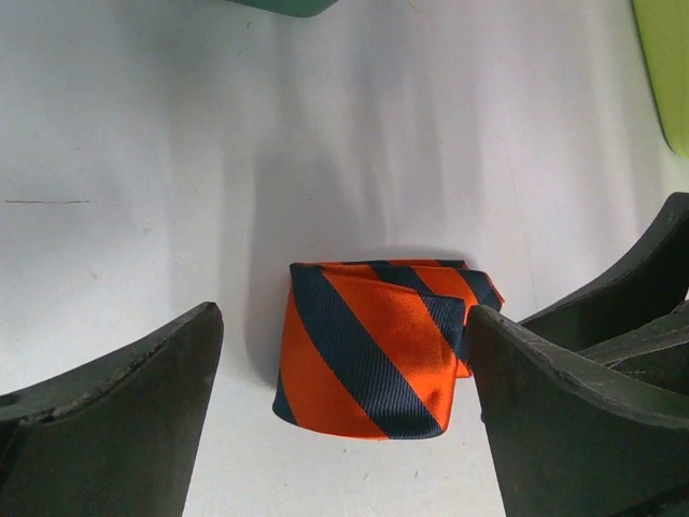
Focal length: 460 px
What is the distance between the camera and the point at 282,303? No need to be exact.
The estimated depth of the point at 282,303 from the camera is 8 inches.
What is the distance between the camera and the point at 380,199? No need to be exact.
The estimated depth of the point at 380,199 from the camera is 10 inches.
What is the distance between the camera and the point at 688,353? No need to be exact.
The estimated depth of the point at 688,353 from the camera is 6 inches.
